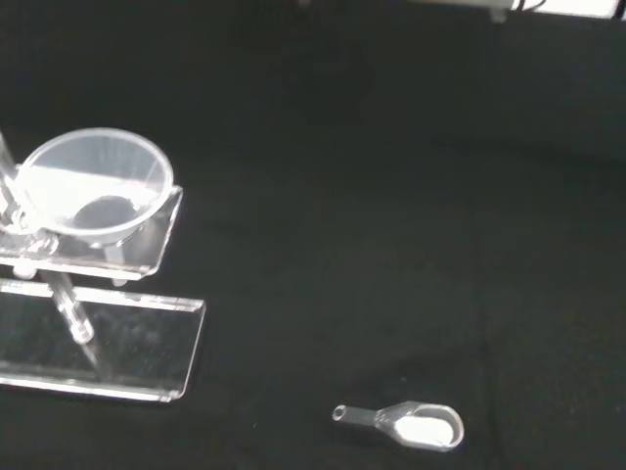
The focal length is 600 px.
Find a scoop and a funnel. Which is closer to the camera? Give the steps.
Scoop: at (406, 424), depth ≈ 49.1 cm
Funnel: at (94, 185), depth ≈ 40.4 cm
Comparison: 40.4 < 49.1
Closer to the camera: funnel
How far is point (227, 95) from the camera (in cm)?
76.4
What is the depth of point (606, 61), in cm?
86.0
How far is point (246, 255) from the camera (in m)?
0.61
